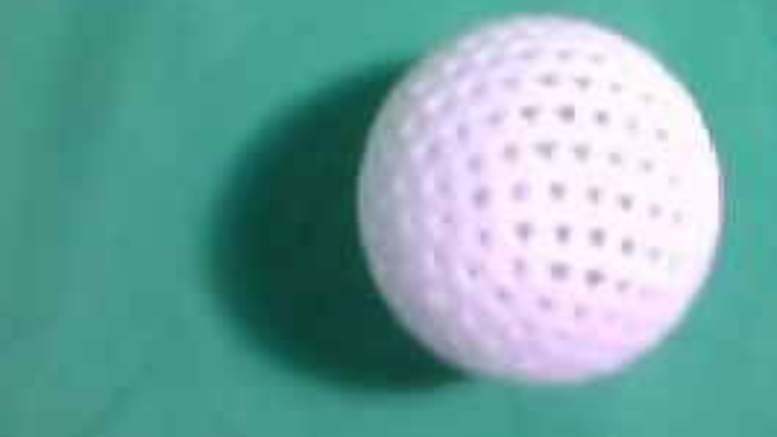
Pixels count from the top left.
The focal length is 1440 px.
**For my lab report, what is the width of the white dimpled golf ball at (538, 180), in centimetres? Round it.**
4 centimetres wide.

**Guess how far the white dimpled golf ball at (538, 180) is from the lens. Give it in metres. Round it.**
Somewhere near 0.14 metres.

